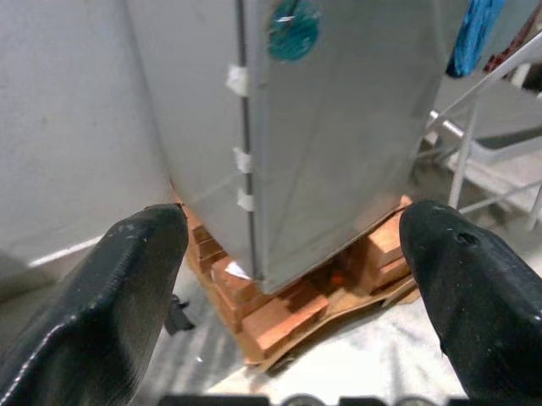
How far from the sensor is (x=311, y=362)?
2.664 feet

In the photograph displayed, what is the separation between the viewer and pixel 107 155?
0.864 metres

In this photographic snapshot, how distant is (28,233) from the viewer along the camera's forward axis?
0.849 metres

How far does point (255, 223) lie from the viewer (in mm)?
575

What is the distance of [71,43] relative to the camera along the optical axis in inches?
27.17

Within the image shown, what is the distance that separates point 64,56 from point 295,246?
1.982 feet

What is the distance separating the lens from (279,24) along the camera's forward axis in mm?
362

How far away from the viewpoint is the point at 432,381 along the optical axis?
78.9cm

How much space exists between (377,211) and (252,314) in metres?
0.386

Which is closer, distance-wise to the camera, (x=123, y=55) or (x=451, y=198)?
(x=123, y=55)

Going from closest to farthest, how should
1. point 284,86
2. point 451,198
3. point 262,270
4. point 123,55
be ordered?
1. point 284,86
2. point 262,270
3. point 123,55
4. point 451,198

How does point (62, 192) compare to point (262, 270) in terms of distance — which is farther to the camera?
point (62, 192)

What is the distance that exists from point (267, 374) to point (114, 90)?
2.444ft

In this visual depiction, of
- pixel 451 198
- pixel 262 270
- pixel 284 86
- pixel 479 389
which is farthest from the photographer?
pixel 451 198

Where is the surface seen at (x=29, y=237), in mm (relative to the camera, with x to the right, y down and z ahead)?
(-609, 87, 855)

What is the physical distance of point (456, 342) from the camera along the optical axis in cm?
7.4

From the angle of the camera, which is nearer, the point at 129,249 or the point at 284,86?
the point at 129,249

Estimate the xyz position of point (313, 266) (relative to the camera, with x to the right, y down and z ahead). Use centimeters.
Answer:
(8.8, 13.9, 74.3)

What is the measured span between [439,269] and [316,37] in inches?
15.06

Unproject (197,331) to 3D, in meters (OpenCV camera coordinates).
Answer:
(-0.190, 0.327, 0.865)

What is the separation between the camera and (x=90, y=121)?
79.5cm

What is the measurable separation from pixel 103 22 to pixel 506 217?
1328mm

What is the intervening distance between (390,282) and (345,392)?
302 mm
